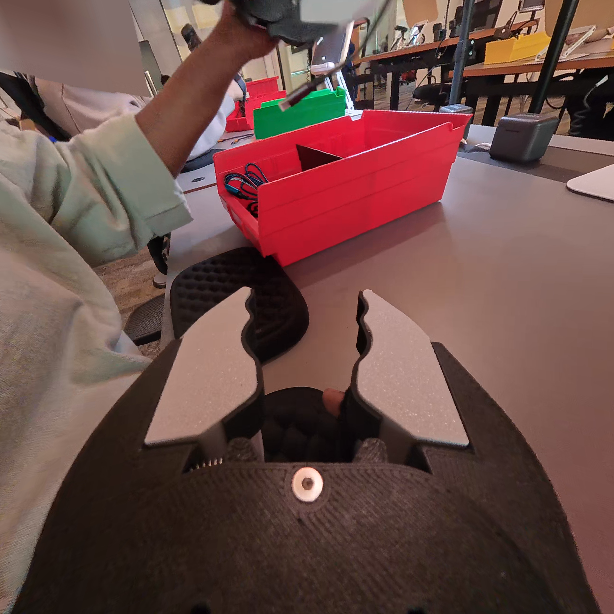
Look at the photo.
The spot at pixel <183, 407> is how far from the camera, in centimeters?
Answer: It's about 6.8 cm away.
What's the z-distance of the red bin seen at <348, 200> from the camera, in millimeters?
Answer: 302 mm from the camera.
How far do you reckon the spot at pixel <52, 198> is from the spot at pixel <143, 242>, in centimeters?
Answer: That's roughly 9.7 cm.
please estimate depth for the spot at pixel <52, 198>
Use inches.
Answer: It's roughly 10.9 in from the lens.
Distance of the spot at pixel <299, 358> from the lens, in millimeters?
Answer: About 220 mm from the camera.
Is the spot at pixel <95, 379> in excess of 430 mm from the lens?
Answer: No.
